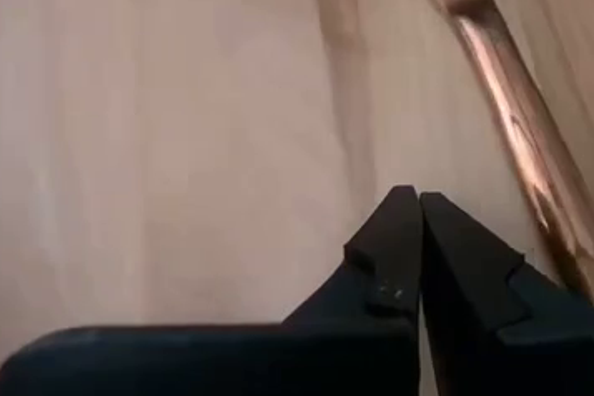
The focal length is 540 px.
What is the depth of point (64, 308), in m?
0.118
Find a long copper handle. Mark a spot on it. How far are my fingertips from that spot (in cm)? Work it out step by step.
Where the fingertips would meet: at (428, 221), depth ≈ 11.0 cm
Long copper handle: at (586, 262), depth ≈ 11.3 cm
Ahead = object depth − fingertip depth = 11.3 − 11.0 = 0.3 cm
Right of the fingertips ≈ 3.4 cm
Down from the fingertips ≈ 0.9 cm
Straight-line distance = √(ahead² + right² + down²) = √(0.3² + 3.4² + 0.9²) = 3.5 cm
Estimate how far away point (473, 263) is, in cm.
7.4
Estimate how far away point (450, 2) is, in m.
0.130
